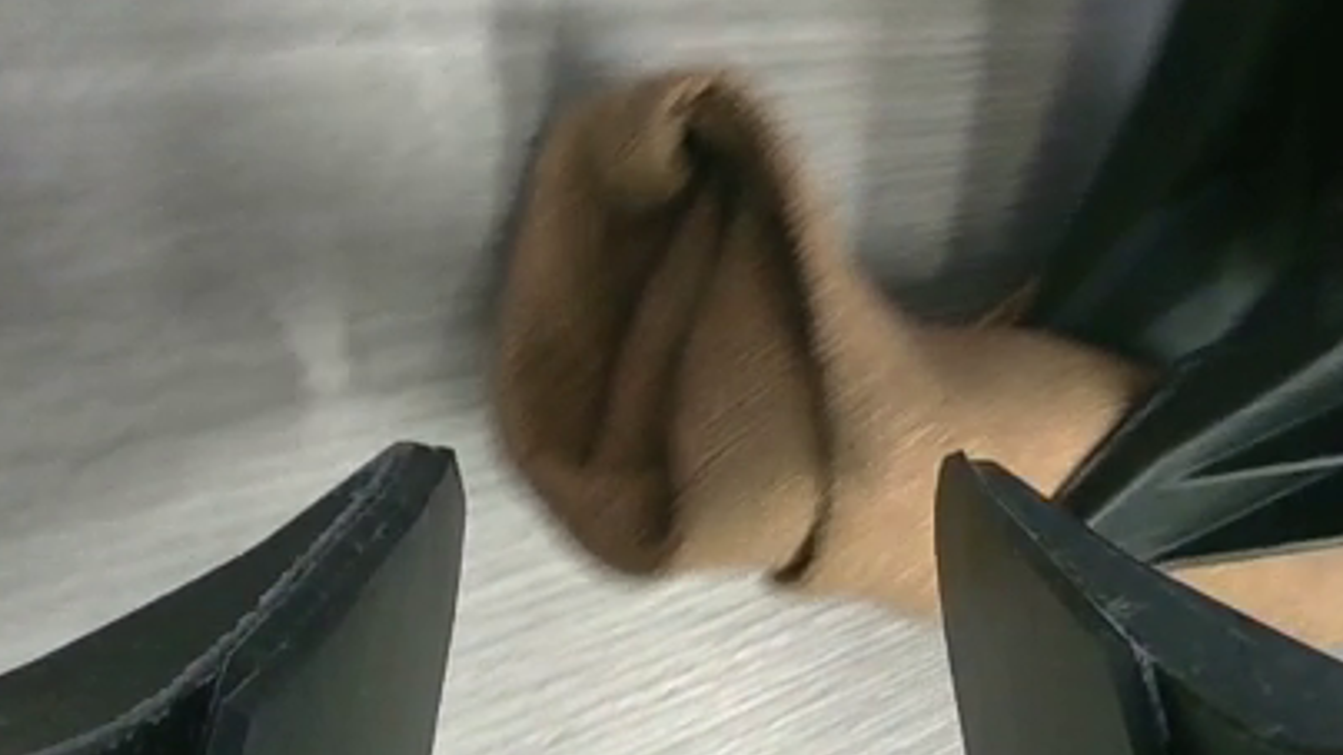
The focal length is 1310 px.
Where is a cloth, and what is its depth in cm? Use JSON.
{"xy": [716, 400], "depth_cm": 17.1}
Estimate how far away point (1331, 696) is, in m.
0.079
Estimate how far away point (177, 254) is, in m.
0.145
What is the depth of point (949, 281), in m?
0.234
